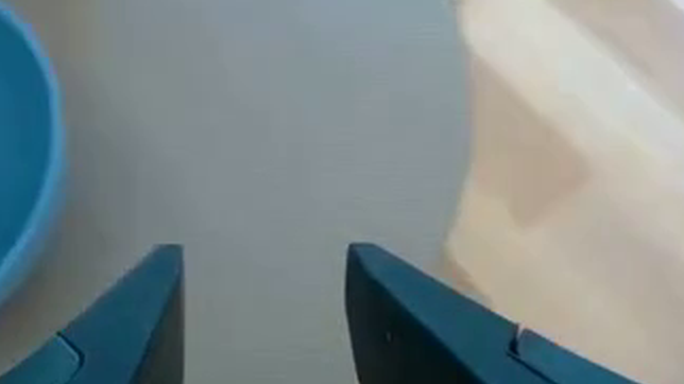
What depth would a depth sensor at the camera report for the spot at pixel (306,247)? Answer in cm.
=> Approximately 29.6cm.
The spot at pixel (164,272) or the spot at pixel (572,98), farther from camera?
=> The spot at pixel (572,98).
Depth estimate for the spot at pixel (171,270), please. Answer in cm.
=> Approximately 9.2cm.
Is the spot at pixel (177,374) out past 5.2cm from the camera? (yes/no)
=> Yes.
How far does the spot at pixel (15,198) lie from the point of view of this shot? Answer in cm.
=> Approximately 27.5cm.
Please report the distance between the lens and the spot at pixel (353,211). Answer in cm.
=> Approximately 30.2cm.
